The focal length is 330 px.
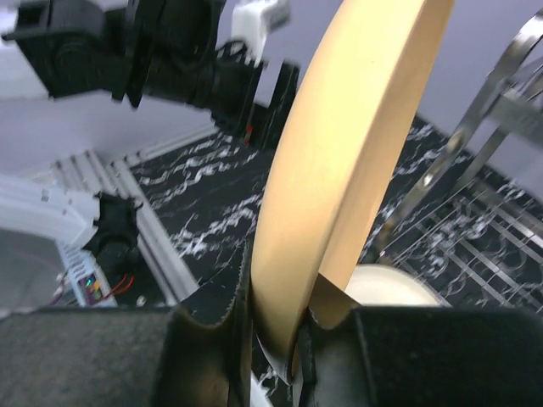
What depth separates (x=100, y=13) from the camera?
27.5cm

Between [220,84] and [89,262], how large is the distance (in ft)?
1.359

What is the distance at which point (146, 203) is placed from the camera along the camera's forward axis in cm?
65.5

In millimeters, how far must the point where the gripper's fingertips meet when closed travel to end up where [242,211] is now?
509

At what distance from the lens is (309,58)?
0.926 meters

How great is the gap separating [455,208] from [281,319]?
707 mm

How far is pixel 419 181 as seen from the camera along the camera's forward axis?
0.449m

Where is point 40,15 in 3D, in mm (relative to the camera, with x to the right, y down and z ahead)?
(-183, -150, 257)

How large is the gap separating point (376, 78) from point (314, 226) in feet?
0.116

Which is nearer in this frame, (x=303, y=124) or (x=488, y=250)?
(x=303, y=124)

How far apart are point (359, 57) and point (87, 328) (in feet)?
0.238

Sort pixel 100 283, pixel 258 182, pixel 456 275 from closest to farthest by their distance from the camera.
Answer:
pixel 100 283 < pixel 456 275 < pixel 258 182

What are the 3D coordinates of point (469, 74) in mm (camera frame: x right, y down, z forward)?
(427, -291, 720)

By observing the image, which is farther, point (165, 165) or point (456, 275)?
point (165, 165)

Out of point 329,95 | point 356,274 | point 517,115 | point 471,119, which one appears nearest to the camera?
point 329,95

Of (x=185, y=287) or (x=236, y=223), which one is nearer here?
(x=185, y=287)

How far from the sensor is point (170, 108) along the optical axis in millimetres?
779

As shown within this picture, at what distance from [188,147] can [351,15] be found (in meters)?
0.714

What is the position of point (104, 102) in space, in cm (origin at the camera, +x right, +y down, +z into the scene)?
(-35.0, -21.6, 67.8)

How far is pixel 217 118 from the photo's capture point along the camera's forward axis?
0.390 metres

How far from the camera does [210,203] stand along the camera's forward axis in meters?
0.662

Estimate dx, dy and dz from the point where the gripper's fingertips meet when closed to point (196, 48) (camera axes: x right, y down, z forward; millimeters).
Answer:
(-70, -164, 151)

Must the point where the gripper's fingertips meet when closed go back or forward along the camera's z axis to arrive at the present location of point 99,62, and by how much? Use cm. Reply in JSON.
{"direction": "forward", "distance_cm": 12.3}

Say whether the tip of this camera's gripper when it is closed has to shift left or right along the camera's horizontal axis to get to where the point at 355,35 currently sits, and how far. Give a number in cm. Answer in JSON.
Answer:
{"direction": "right", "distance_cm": 2.0}

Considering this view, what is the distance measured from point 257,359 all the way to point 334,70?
49.3cm

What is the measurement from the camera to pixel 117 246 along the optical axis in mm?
467

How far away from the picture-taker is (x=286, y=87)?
13.87 inches
